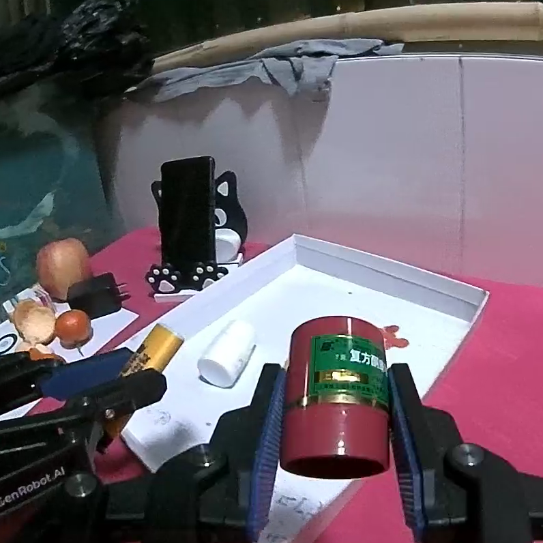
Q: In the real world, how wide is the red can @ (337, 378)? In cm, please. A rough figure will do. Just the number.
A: 3
